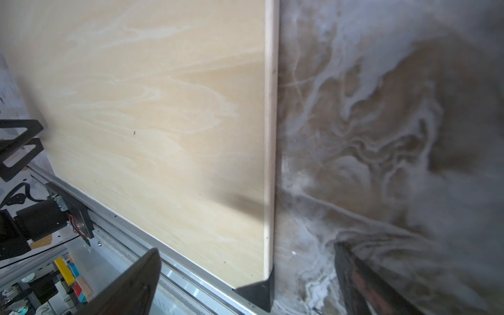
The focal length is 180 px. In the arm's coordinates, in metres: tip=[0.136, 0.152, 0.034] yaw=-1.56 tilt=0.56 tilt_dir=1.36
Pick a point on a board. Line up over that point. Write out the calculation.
Board: pixel (150, 109)
Spot straight below the gripper: (267, 231)
Offset right in the image ≈ -0.093 m
Offset up in the image ≈ 0.066 m
Image right, in the arm's axes = (cos(yaw), sin(yaw)) = (cos(-1.56), sin(-1.56)) = (0.011, -1.000)
Image up, in the arm's axes = (-sin(yaw), cos(yaw)) = (1.000, 0.011)
Move = offset right * image right + offset up * image up = -0.093 * (0.011, -1.000) + 0.066 * (1.000, 0.011) = (0.065, 0.094) m
Target = tip + move = (0.136, 0.152) + (0.065, 0.094) = (0.201, 0.246) m
Length of the move = sqrt(0.065^2 + 0.094^2) = 0.114 m
Lined up before moving (within 0.02 m)? 0.114 >= 0.02, so no
